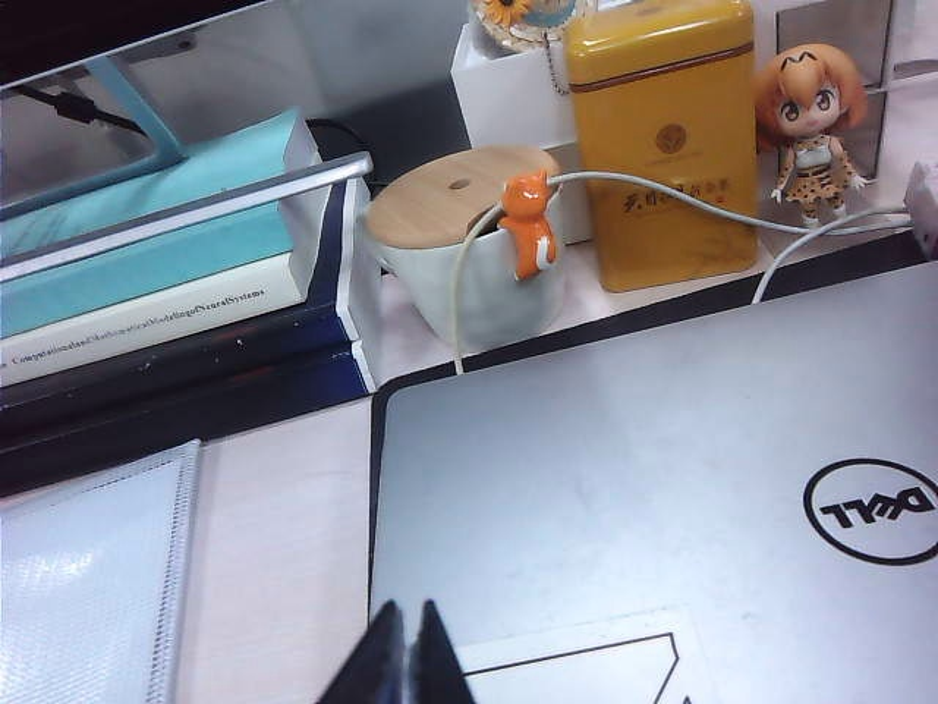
<question>You're trying to reach the figurine at (814,123). Move left or right?</question>
<answer>Right</answer>
<question>Is the separation between the closed laptop at (660,486) and the tool tip below 0.33 m? Reply YES or NO.</question>
<answer>YES</answer>
<question>Left or right of the claw is the yellow tin at (660,147)?</question>
<answer>Right</answer>
<question>Looking at the image, how far left or right of the fingertips is the lidded mug at (475,253)?</question>
<answer>Right by 0.003 m</answer>
<question>I want to know how far the lidded mug at (475,253) is from the camera.</question>
<answer>0.311 m</answer>
<question>Give the along-axis distance from the fingertip plane to the yellow tin at (660,147).</question>
<answer>0.266 m</answer>
